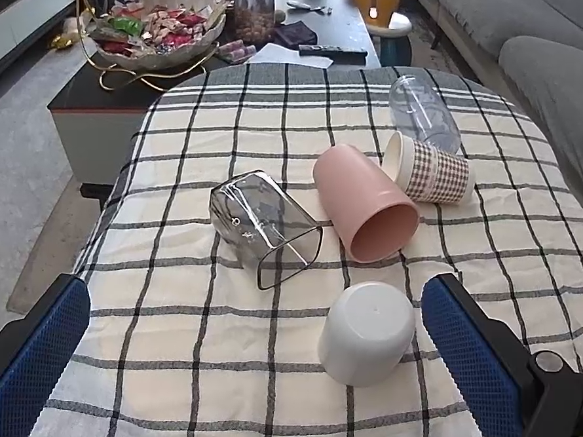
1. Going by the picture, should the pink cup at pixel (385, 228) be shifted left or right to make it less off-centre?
left
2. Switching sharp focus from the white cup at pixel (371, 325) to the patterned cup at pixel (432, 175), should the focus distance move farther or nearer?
farther
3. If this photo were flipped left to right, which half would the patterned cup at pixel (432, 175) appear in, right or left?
left
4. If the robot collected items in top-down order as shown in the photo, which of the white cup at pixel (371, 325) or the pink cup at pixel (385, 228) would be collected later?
the white cup
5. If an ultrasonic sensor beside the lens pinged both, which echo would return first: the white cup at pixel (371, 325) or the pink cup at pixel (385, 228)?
the white cup
